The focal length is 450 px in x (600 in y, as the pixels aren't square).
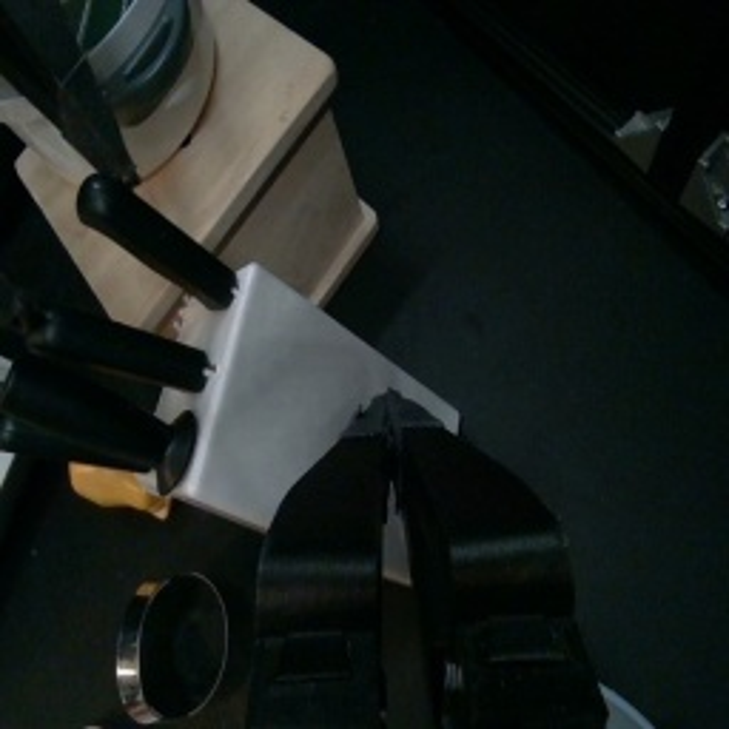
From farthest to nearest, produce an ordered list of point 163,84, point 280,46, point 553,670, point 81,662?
point 81,662, point 280,46, point 163,84, point 553,670

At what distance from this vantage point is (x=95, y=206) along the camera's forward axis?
136mm

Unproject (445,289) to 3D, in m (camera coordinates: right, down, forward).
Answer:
(0.054, -0.038, 0.310)

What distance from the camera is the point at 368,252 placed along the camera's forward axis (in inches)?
13.19

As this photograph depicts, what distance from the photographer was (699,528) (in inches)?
9.03

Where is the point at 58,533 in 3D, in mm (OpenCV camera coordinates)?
(-224, 93, 321)

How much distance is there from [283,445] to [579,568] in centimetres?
17.1

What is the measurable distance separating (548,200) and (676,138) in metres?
0.079

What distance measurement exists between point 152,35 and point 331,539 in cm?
19.5

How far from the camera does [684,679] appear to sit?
0.212 m

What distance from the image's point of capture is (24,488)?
12.68 inches

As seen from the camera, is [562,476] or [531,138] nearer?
[562,476]

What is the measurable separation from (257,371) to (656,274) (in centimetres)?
25.1

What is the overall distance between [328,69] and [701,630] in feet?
0.918

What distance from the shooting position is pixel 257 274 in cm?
16.8

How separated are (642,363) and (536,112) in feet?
0.542

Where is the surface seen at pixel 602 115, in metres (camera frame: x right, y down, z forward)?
(0.156, -0.123, 0.294)

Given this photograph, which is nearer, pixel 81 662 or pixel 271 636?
pixel 271 636

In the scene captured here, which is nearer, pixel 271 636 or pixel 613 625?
pixel 271 636

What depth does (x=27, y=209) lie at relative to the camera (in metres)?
0.452

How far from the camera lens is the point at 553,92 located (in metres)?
0.319

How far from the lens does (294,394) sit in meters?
0.174

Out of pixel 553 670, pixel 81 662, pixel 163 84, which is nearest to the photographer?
pixel 553 670
